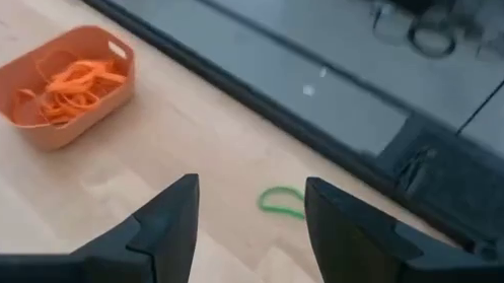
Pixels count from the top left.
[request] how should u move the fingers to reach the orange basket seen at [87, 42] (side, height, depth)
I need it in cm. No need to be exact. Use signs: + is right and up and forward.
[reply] (-18, 2, 33)
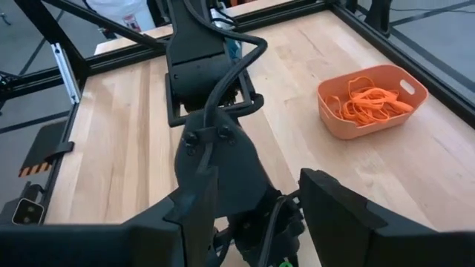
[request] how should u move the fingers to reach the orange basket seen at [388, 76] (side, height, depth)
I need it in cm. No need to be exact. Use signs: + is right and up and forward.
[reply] (25, 0, 34)
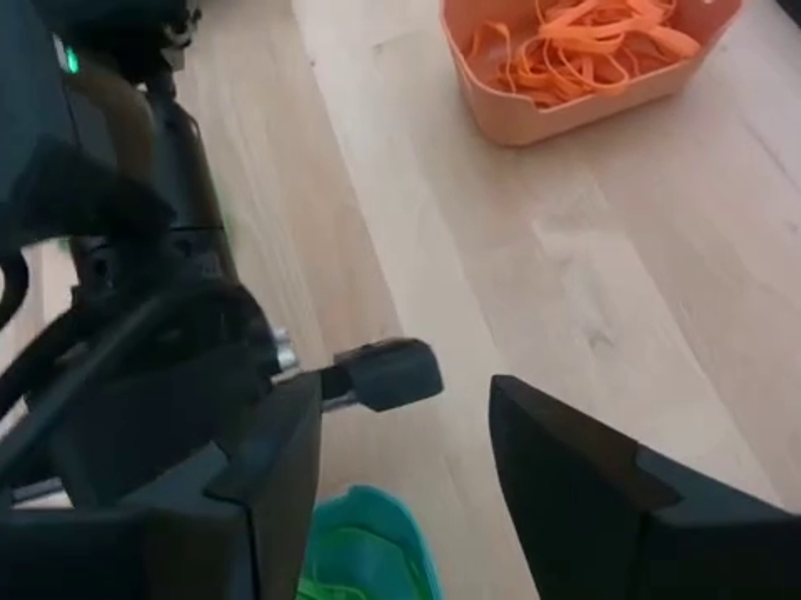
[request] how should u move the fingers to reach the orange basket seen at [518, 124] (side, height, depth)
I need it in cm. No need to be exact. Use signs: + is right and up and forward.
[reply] (8, 4, 24)
